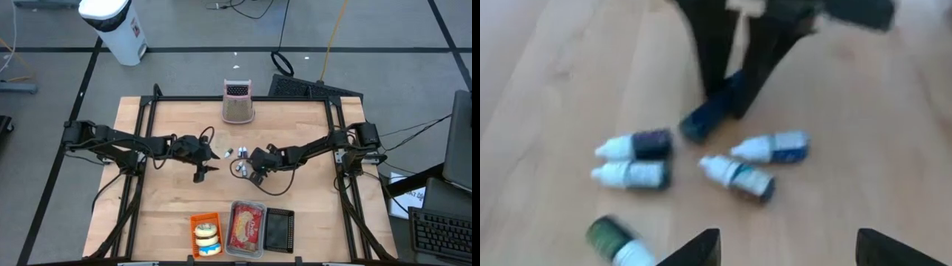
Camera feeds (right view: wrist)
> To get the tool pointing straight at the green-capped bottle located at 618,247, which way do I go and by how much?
Left: 0.083 metres, then down: 0.046 metres.
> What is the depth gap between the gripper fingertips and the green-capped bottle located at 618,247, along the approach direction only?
0.074 metres.
